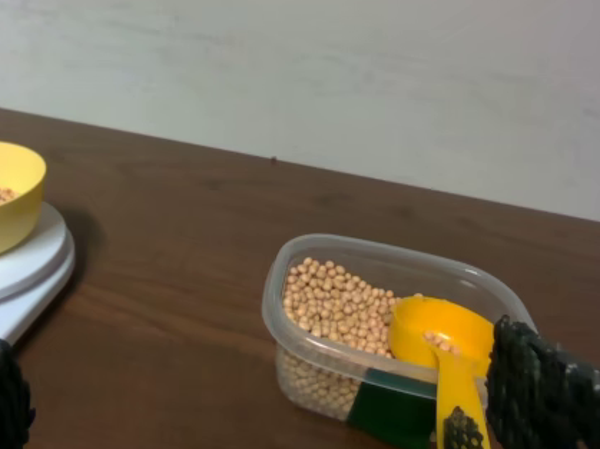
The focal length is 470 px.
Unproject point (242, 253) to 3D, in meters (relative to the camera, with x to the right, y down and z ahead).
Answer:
(-0.053, 0.027, 0.424)

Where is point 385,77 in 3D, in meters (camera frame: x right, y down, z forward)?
(0.101, -0.175, 0.566)

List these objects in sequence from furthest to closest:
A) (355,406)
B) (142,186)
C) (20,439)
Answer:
(142,186)
(355,406)
(20,439)

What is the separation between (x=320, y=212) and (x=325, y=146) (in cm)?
12.9

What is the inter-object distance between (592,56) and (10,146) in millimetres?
593

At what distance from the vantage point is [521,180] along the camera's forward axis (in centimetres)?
61.7

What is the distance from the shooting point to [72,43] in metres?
0.56

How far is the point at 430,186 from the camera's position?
0.63 meters

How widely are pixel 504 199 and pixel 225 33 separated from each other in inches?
16.16

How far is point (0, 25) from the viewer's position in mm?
558

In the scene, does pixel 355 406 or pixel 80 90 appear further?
pixel 80 90

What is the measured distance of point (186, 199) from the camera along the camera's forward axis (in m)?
0.49

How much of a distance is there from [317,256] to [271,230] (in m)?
0.14

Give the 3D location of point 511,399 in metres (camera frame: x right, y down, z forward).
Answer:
(0.040, 0.034, 0.095)

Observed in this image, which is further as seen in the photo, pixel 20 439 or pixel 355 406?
pixel 355 406

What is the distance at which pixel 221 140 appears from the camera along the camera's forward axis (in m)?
0.62

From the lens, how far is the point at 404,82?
56.7 centimetres

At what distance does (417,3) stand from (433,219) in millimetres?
241

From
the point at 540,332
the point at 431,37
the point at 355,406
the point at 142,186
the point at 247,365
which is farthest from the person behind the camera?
the point at 431,37

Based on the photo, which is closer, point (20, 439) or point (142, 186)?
point (20, 439)

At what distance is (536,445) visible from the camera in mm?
89

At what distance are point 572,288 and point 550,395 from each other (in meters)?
0.45

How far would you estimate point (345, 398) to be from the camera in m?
0.27
